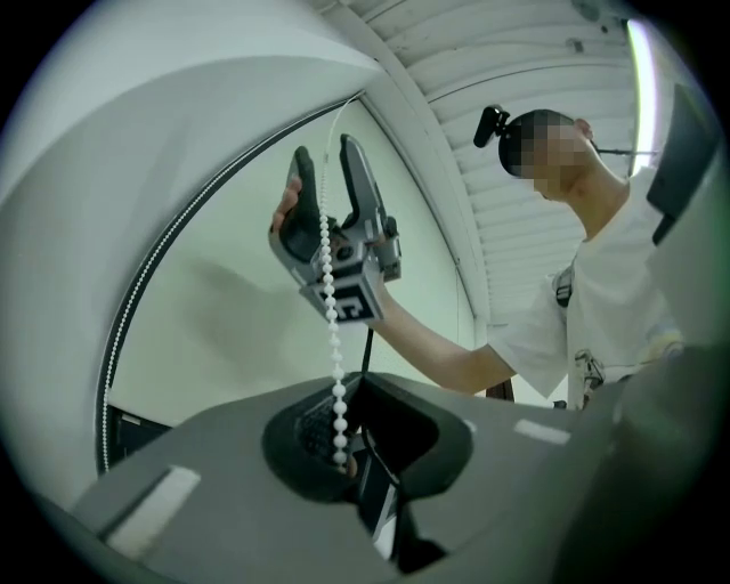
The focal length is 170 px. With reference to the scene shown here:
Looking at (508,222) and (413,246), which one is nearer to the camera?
(413,246)

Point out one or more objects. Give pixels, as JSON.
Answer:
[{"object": "beads", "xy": [331, 299]}]

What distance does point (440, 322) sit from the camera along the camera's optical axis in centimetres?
100.3

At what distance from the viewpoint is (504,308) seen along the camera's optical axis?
9.024 feet

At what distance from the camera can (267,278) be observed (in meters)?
0.27

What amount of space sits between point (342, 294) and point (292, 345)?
0.666ft

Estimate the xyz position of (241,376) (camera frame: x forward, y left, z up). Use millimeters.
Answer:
(214, 182, -132)

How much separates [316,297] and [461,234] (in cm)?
166.7

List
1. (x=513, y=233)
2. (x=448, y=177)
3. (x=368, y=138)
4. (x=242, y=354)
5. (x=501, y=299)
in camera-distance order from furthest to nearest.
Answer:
(x=501, y=299) → (x=513, y=233) → (x=448, y=177) → (x=368, y=138) → (x=242, y=354)

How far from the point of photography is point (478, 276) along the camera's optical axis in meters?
1.91

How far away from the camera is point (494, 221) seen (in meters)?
1.42

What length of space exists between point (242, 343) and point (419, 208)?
1137 mm

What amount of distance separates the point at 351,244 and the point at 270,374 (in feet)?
0.82

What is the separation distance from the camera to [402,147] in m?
0.88

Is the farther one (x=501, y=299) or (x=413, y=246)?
(x=501, y=299)

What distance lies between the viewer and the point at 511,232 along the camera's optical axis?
1446 millimetres

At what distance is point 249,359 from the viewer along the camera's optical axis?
9.04 inches

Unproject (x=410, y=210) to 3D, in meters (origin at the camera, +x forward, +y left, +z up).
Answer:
(0.865, -0.264, 0.433)
